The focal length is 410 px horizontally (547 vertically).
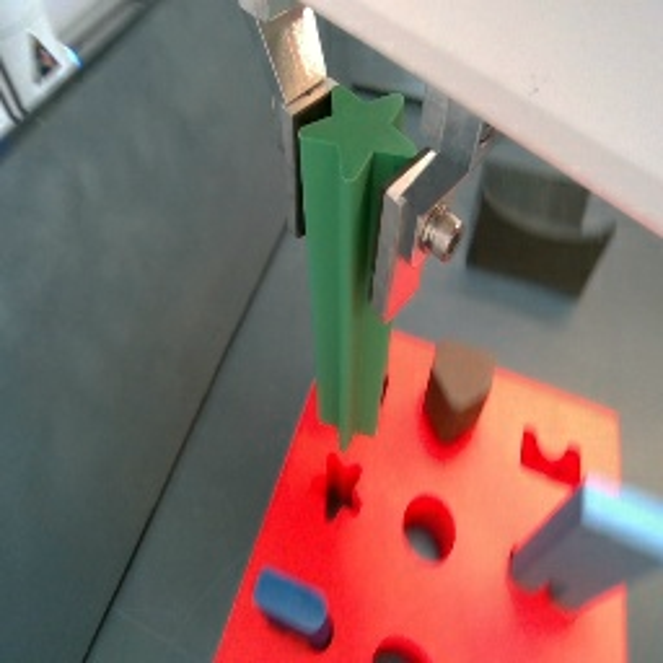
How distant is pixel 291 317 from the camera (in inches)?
16.81

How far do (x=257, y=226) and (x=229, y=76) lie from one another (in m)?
0.131

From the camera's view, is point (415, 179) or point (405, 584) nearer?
point (415, 179)

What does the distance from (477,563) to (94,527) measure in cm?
27.8

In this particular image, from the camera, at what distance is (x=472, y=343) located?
405 millimetres

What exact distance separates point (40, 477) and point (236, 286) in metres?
0.211

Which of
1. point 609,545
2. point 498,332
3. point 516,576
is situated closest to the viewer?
point 609,545

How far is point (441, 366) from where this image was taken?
27.6cm

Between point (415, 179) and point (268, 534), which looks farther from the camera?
point (268, 534)

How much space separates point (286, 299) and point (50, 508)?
0.249m

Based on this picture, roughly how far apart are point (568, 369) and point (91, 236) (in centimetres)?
43.8

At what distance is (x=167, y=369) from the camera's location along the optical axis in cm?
36.0

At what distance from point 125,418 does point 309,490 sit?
0.160 metres

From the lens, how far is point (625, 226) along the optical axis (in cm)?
47.1

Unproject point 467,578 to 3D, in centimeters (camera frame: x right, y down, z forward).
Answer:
(9.3, 11.9, 26.2)

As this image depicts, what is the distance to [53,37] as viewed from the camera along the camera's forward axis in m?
0.481

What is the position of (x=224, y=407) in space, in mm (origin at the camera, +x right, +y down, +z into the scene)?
(-94, 52, 381)

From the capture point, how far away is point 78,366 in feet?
1.020

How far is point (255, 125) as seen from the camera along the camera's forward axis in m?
0.467

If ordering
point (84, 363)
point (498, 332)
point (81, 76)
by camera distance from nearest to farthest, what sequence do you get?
point (84, 363) < point (81, 76) < point (498, 332)

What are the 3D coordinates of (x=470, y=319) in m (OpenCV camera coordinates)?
(0.151, -0.011, 0.417)

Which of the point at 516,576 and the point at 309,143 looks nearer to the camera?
the point at 309,143

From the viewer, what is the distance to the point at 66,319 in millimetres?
309
